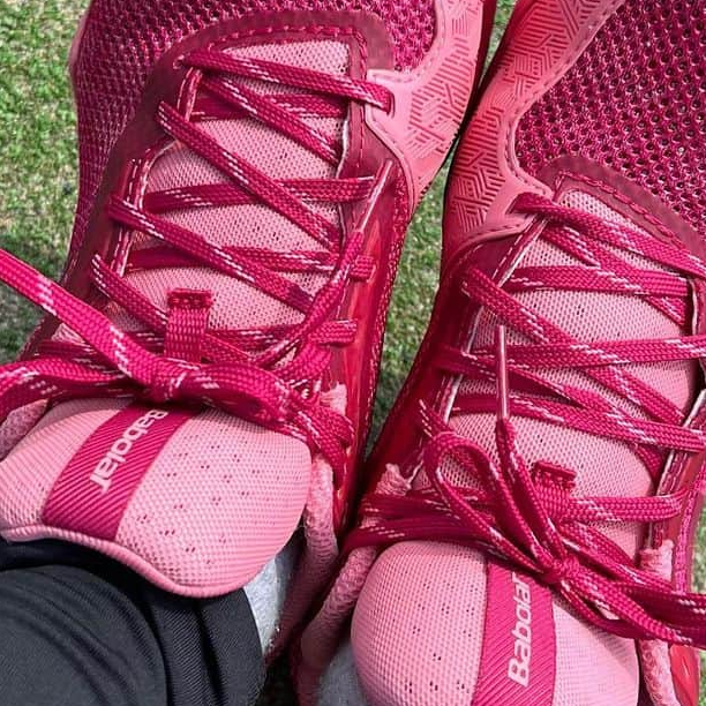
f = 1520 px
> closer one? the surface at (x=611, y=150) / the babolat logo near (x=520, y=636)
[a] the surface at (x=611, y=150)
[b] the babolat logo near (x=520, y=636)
[b] the babolat logo near (x=520, y=636)
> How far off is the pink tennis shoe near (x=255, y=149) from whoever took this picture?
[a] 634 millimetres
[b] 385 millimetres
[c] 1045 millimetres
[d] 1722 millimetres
[b] 385 millimetres
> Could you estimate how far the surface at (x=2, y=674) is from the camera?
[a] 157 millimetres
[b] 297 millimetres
[b] 297 millimetres
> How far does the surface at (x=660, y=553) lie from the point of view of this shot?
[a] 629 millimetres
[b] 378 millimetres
[b] 378 millimetres
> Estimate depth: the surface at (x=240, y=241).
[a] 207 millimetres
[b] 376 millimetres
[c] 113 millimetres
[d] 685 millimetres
[b] 376 millimetres
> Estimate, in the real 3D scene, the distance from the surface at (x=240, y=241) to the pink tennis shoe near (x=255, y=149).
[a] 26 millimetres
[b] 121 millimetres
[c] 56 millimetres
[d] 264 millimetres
[a] 26 millimetres
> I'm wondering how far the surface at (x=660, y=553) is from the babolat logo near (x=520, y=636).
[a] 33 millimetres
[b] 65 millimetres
[b] 65 millimetres
